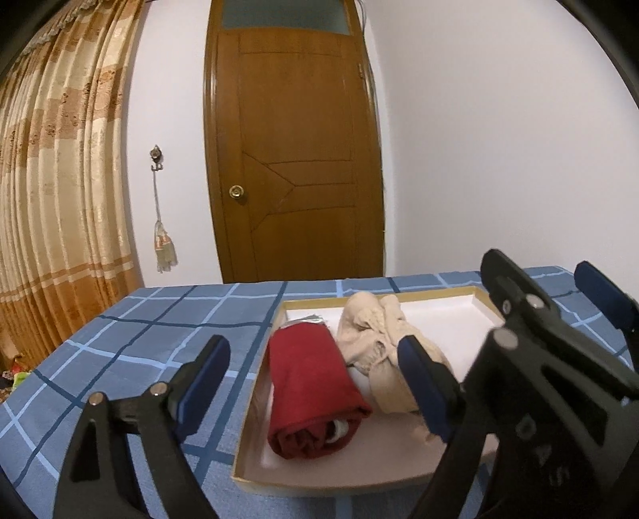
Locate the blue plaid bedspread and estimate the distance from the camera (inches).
(152,331), 12 inches
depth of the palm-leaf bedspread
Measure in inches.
I'd need a view that shows the palm-leaf bedspread, and this one doesn't.
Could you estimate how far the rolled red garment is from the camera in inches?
6 inches, roughly.
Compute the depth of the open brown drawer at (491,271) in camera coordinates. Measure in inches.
This photo doesn't show any open brown drawer.
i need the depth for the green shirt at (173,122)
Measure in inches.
The camera can't see the green shirt from here.
